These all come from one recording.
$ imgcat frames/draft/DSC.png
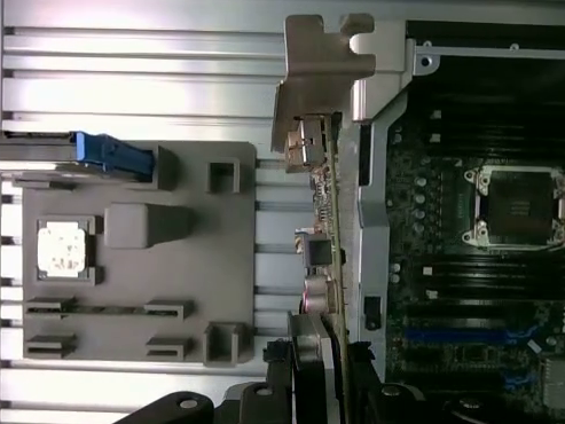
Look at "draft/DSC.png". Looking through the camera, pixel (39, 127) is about 44 cm away.
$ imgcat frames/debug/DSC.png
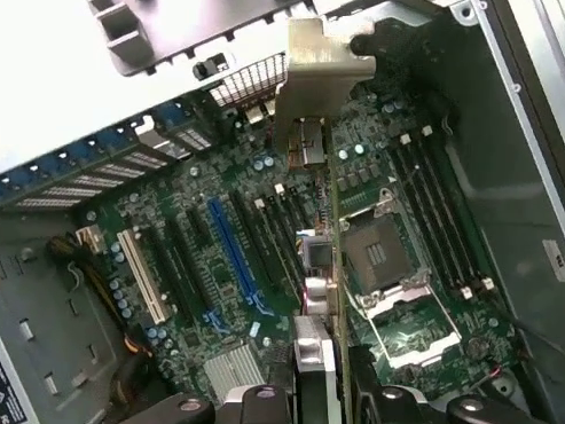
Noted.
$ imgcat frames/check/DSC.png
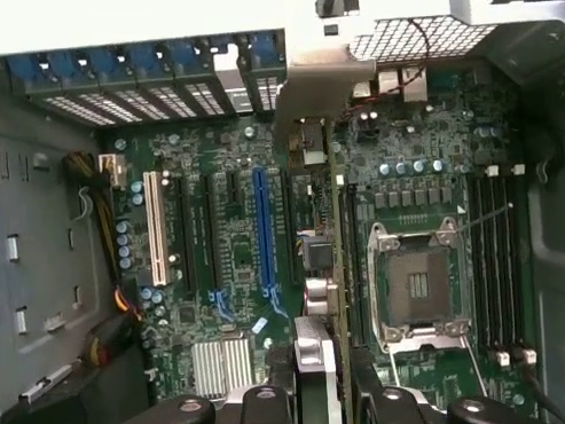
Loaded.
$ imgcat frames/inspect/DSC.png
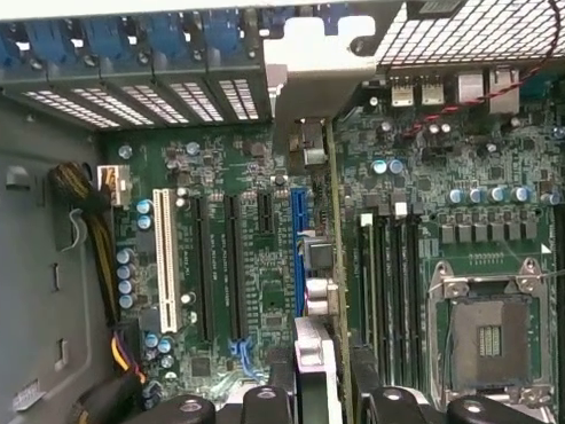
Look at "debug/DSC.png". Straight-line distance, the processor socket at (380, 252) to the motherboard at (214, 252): 15 cm.
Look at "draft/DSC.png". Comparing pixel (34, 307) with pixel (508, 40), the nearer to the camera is pixel (508, 40).
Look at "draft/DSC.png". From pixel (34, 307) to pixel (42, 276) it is 3 cm.
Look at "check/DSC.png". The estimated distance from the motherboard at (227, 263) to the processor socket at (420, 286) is 15 cm.
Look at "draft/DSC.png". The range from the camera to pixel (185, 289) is 43 cm.
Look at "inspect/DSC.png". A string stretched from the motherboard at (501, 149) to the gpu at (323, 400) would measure 22 cm.
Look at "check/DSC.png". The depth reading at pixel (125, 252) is 35 cm.
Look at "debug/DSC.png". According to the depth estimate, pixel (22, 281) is 30 cm from the camera.
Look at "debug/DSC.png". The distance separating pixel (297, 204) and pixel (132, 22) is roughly 21 cm.
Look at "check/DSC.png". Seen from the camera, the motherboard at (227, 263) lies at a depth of 35 cm.
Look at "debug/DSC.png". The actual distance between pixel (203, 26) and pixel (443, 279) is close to 32 cm.
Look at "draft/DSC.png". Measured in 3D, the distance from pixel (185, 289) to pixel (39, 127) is 21 cm.
